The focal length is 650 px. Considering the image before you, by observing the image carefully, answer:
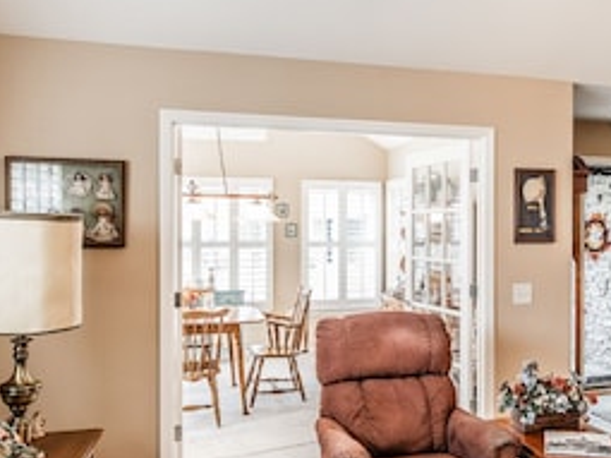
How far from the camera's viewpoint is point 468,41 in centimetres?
362

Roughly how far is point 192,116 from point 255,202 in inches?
150

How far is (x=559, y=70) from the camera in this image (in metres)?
3.92

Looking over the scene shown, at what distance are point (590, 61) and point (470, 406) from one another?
7.61 feet

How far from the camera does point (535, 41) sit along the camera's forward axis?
12.0 feet

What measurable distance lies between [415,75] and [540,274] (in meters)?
1.50

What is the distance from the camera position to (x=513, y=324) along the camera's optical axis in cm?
401

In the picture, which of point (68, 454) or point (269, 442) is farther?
point (269, 442)

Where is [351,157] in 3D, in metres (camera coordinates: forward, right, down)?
(7.82, 0.60, -0.86)

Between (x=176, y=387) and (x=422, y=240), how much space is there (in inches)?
84.2

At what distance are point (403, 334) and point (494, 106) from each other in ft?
5.51

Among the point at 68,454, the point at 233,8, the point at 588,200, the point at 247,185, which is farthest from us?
the point at 247,185

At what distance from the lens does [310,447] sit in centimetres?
445

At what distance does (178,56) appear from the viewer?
3.67m

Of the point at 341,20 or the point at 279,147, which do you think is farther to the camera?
the point at 279,147

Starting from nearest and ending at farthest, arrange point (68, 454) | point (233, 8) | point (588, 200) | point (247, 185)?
point (68, 454) → point (233, 8) → point (588, 200) → point (247, 185)

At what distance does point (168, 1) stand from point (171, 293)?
150 centimetres

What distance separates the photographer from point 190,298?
20.8ft

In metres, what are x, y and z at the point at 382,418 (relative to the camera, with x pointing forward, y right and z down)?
(3.00, 0.37, 0.88)

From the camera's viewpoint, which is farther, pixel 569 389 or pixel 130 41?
pixel 130 41

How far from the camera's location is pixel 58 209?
11.7 feet

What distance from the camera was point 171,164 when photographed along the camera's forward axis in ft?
12.0

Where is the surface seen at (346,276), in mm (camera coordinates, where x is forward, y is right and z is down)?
(7914, 549, 584)
